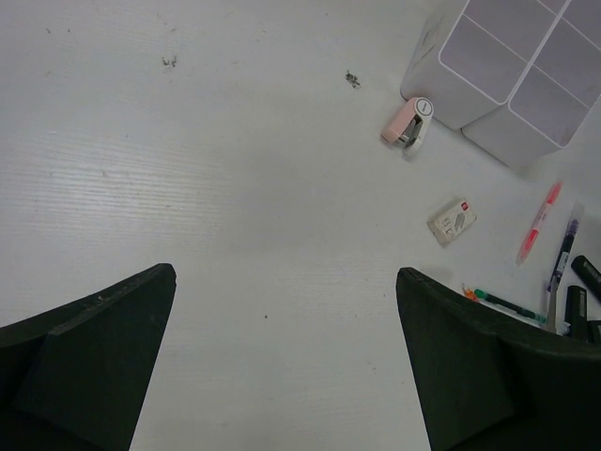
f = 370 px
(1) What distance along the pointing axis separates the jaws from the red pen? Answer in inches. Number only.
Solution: 7.8
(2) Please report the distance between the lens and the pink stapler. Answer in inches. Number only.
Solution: 15.9
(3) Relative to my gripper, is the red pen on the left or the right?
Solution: right
